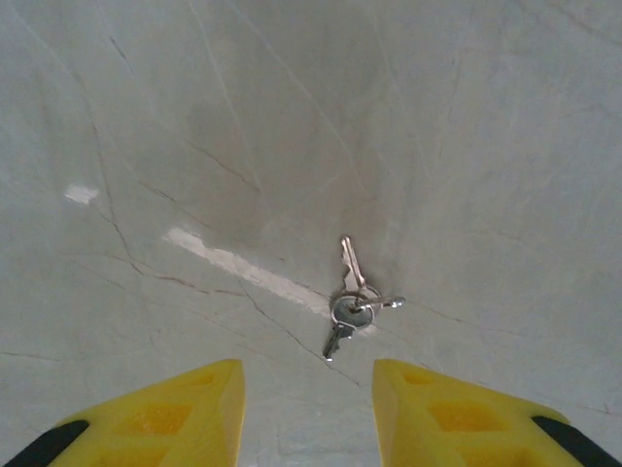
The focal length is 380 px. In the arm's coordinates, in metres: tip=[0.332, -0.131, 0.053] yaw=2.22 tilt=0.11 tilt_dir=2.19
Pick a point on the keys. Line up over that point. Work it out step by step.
Keys: at (350, 305)
Spot straight below the gripper: (296, 295)
Gap right in the image ≈ 0.018 m
Gap up in the image ≈ -0.005 m
Image right, in the arm's axes = (cos(yaw), sin(yaw)) = (cos(2.22), sin(2.22)) = (-0.605, 0.797)
Image up, in the arm's axes = (-sin(yaw), cos(yaw)) = (-0.797, -0.605)
Move = gap right · image right + gap up · image up = 0.018 · (-0.605, 0.797) + (-0.005) · (-0.797, -0.605) = (-0.007, 0.017) m
Target = tip + move = (0.332, -0.131) + (-0.007, 0.017) = (0.325, -0.114) m
Distance to move = √((-0.007)² + 0.017²) = 0.018 m
Lined up to begin with (within 0.02 m)? 0.018 < 0.02, so yes
